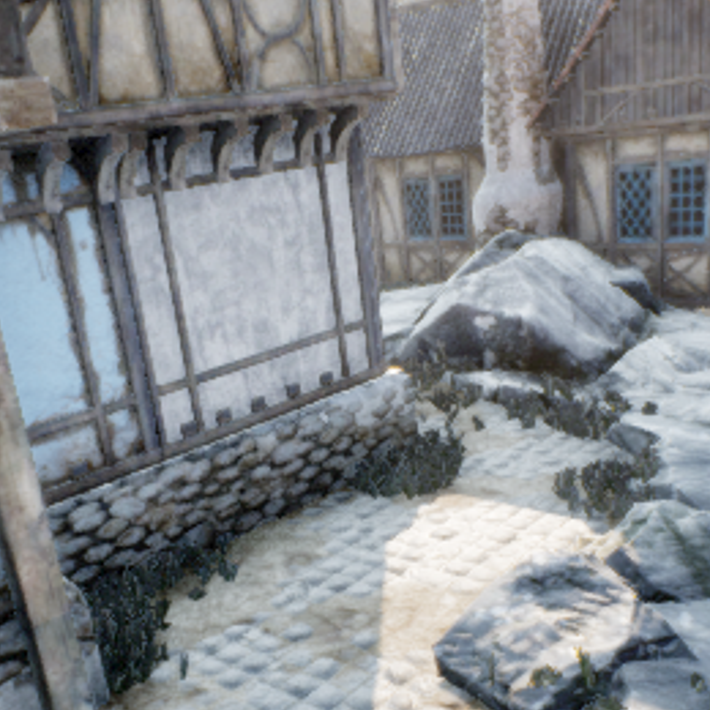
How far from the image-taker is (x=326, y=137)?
923cm

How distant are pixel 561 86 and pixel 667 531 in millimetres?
10826

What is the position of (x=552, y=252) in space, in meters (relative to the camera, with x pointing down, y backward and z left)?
(-1.55, -14.23, -3.07)

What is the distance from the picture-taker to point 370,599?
23.6ft

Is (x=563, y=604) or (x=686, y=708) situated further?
(x=563, y=604)

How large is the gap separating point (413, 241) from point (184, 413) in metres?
12.3

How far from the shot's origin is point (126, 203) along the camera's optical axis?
7681 millimetres

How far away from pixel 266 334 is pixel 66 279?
225 centimetres

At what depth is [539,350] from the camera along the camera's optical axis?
1207 centimetres

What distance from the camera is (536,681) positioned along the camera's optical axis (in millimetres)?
5310

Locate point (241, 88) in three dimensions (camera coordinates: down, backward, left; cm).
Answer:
(-226, -772, 101)

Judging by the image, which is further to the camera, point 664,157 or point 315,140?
point 664,157

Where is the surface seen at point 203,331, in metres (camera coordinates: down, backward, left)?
(-0.20, -8.36, 1.48)

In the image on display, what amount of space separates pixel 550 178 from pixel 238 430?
32.2ft

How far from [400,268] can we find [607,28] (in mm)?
6877

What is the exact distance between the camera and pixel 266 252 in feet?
28.9

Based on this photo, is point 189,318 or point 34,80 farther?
point 189,318

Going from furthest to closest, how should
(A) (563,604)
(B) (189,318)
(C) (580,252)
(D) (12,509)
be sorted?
(C) (580,252), (B) (189,318), (A) (563,604), (D) (12,509)

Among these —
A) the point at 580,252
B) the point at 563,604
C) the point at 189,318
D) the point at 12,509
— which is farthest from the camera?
the point at 580,252

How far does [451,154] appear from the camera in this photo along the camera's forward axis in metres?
18.7

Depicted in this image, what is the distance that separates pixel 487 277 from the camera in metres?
13.3

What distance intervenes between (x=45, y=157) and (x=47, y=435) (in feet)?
7.52

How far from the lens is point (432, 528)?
8.38 m
